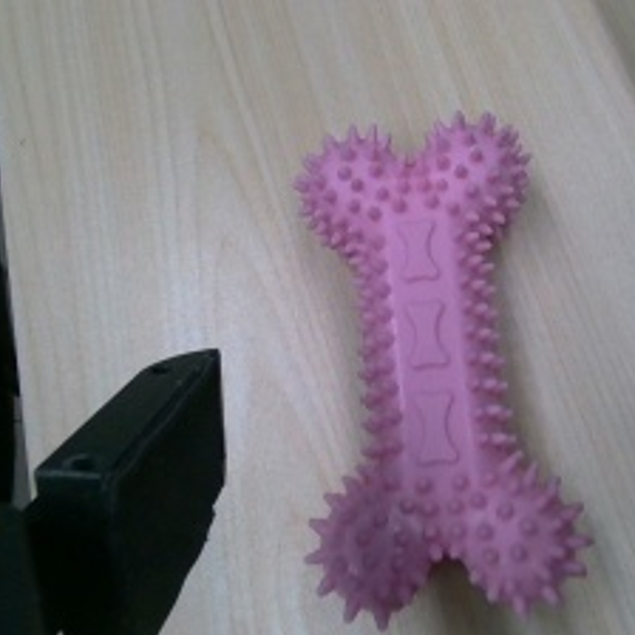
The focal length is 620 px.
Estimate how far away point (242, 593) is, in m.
0.152
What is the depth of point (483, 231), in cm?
15.0
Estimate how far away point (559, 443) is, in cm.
15.3
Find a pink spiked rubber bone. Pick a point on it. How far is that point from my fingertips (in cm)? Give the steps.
Where the fingertips would meet: pixel (430, 375), depth: about 11.2 cm
Pink spiked rubber bone: pixel (446, 497), depth: about 12.5 cm
Forward = object depth - fingertip depth = 12.5 - 11.2 = 1.3 cm
Right of the fingertips: about 0.4 cm
Down from the fingertips: about 2.6 cm
Distance = sqrt(forward^2 + right^2 + down^2) = sqrt(1.3^2 + 0.4^2 + 2.6^2) = 2.9 cm
